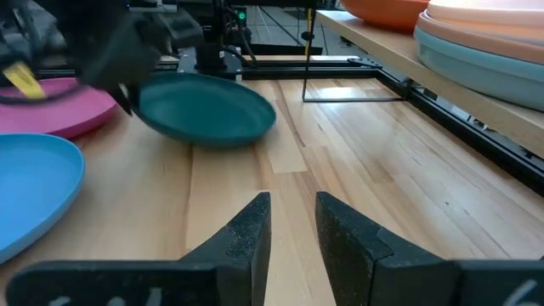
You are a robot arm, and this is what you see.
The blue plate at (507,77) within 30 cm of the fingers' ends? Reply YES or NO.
YES
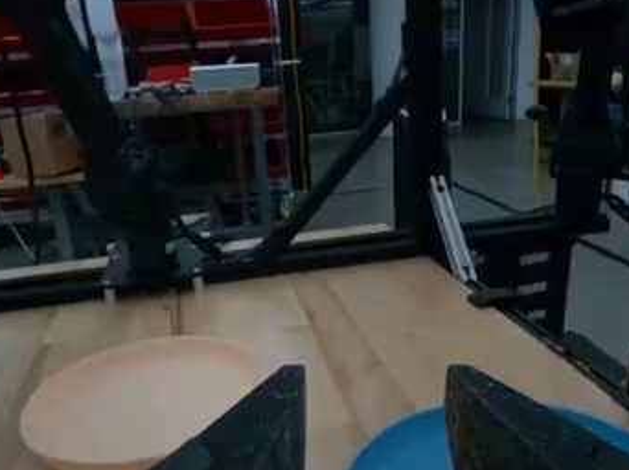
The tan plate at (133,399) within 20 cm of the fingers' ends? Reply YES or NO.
NO
